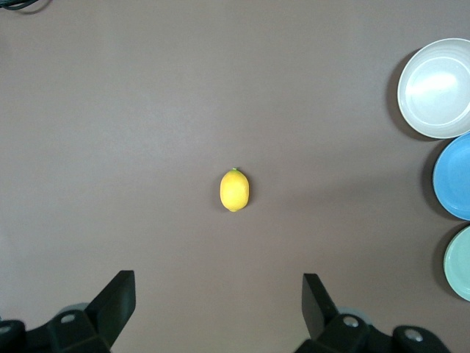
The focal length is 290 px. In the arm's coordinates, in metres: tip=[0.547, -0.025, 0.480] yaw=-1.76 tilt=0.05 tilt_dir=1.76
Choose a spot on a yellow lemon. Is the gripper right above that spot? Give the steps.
Yellow lemon: pixel (236, 190)
Spot straight below the gripper: (242, 187)
Offset right in the picture ≈ -0.012 m
Offset up in the picture ≈ -0.005 m
Picture right, in the arm's axes = (cos(yaw), sin(yaw)) = (cos(-1.76), sin(-1.76)) = (-0.188, -0.982)
Picture up, in the arm's axes = (-sin(yaw), cos(yaw)) = (0.982, -0.188)
Move = offset right × picture right + offset up × picture up = -0.012 × (-0.188, -0.982) + (-0.005) × (0.982, -0.188) = (-0.003, 0.013) m
New position = tip + move = (0.547, -0.025) + (-0.003, 0.013) = (0.544, -0.012) m
Distance to move = √((-0.003)² + 0.013²) = 0.013 m
Lined up (within 0.02 m)? 0.013 < 0.02, so yes
